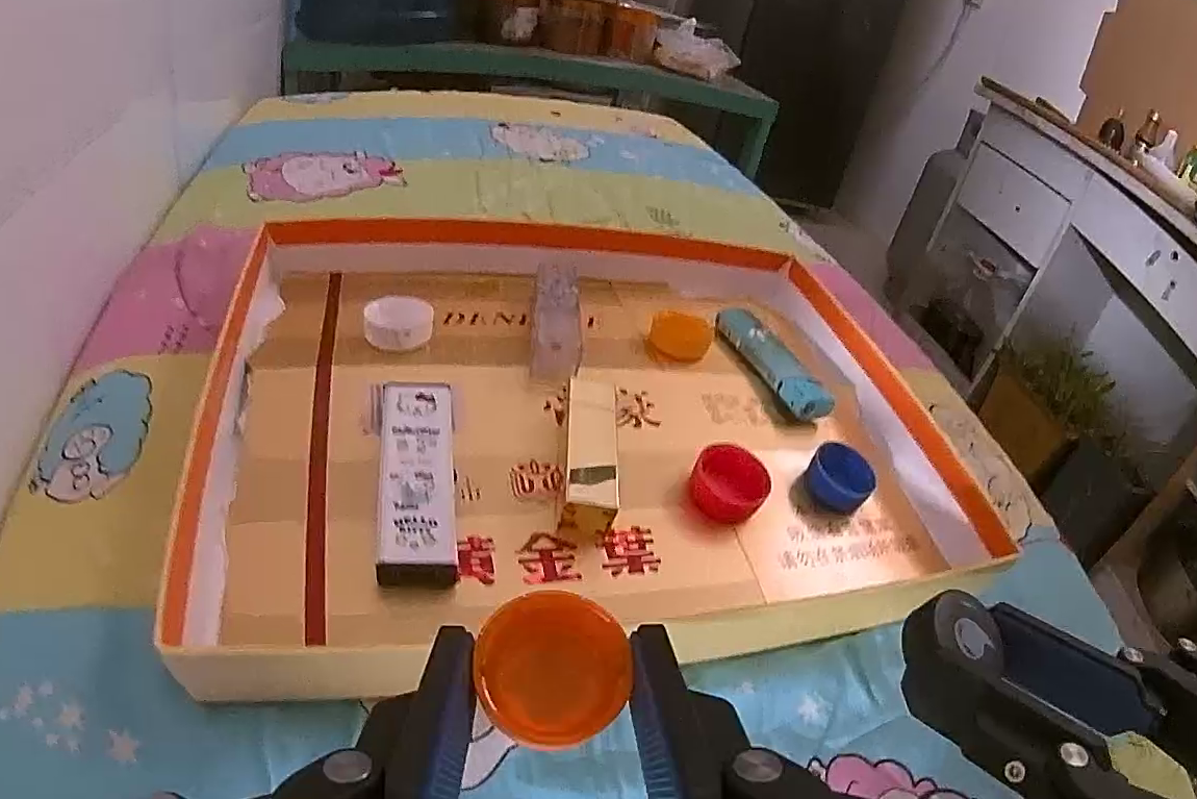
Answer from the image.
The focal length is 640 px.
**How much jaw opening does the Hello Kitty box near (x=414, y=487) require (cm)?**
Looks like 2.5 cm.

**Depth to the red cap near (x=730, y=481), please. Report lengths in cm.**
24.3 cm from the camera.

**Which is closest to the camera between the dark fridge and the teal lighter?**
Closer: the teal lighter

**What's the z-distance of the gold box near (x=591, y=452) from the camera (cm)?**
Roughly 21.7 cm from the viewpoint.

